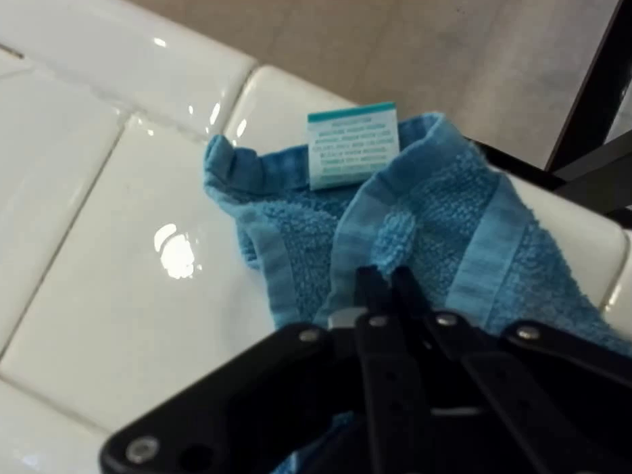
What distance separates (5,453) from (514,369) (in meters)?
0.178

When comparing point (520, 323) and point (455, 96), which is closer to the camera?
point (520, 323)

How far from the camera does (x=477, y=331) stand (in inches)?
4.96

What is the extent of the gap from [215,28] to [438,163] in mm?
1191

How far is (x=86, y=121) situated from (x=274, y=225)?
0.300 ft

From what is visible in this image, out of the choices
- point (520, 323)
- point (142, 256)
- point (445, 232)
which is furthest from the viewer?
point (142, 256)

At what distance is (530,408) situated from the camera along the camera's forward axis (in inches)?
3.53

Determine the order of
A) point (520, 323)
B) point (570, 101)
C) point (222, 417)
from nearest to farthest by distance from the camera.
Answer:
point (222, 417) < point (520, 323) < point (570, 101)

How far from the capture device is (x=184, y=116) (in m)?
0.193

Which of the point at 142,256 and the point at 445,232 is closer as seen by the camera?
the point at 445,232

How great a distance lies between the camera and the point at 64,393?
17.9 centimetres

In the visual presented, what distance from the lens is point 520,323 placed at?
12.7 centimetres

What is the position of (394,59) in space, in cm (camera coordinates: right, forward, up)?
(18.7, 120.0, 42.6)

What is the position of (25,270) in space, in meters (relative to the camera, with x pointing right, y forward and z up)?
(-0.111, 0.185, -0.013)

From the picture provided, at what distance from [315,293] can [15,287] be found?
115mm

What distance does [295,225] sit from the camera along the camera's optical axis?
0.168m

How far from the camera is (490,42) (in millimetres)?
1199

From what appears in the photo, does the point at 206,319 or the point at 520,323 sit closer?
the point at 520,323

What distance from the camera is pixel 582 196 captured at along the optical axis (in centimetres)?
90.9

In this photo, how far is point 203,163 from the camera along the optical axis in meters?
0.190

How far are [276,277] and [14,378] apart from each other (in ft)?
0.352

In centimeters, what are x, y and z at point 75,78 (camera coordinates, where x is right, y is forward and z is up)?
(-9.7, 19.6, 6.4)

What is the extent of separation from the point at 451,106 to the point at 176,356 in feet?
3.685
